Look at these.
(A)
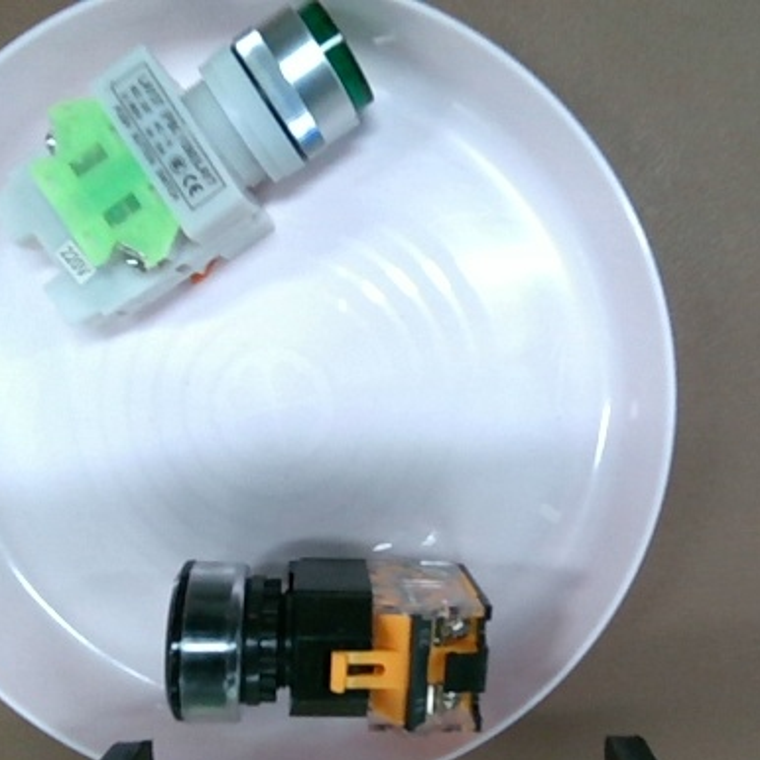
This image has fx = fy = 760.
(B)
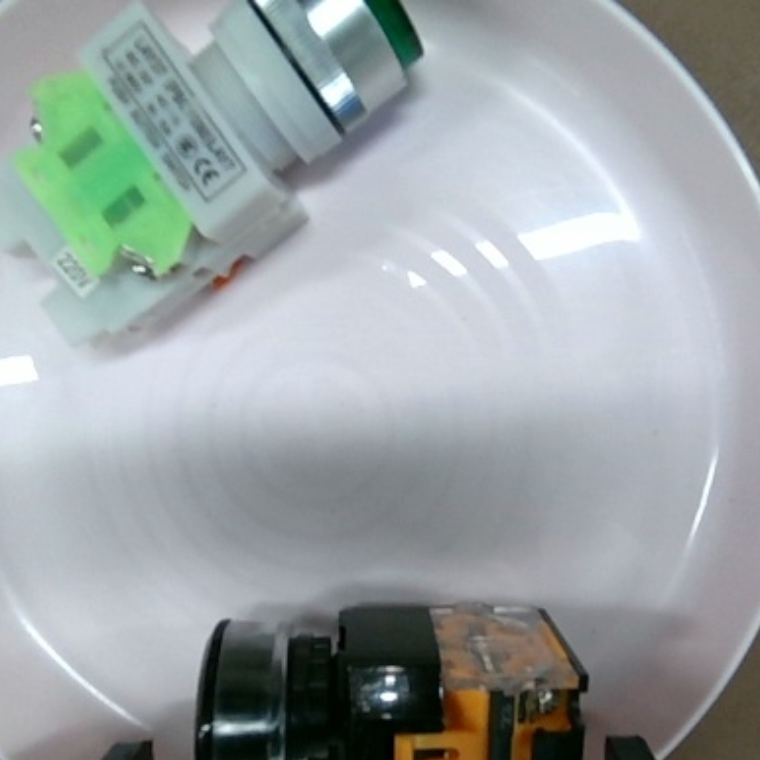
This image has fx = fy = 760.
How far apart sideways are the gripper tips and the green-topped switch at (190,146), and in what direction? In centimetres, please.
2.9 to the left

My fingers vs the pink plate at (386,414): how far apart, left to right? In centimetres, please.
0.2 to the right

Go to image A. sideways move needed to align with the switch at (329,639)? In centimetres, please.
1.0 to the left

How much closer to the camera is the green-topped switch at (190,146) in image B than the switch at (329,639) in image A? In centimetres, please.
3.5

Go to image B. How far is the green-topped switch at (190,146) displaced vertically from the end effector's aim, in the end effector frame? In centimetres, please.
11.8 up

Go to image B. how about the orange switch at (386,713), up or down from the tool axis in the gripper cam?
up

